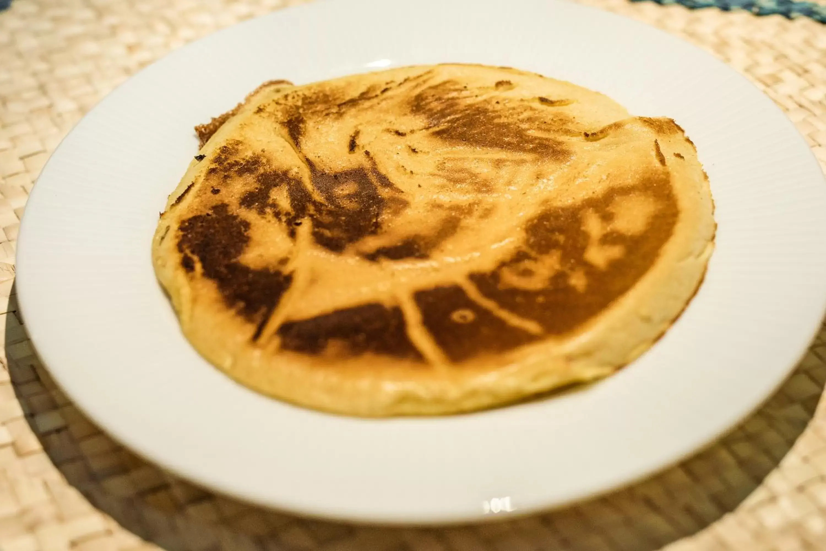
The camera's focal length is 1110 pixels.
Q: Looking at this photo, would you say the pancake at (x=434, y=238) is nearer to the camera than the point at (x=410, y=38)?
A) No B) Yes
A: B) Yes
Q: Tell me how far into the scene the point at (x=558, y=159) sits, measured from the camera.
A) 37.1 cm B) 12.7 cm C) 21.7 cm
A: A) 37.1 cm
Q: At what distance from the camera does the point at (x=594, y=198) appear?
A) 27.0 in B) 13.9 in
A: B) 13.9 in
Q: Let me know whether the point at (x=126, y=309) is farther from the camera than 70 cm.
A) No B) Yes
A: A) No
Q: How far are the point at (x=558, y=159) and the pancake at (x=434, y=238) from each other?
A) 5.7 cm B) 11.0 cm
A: A) 5.7 cm
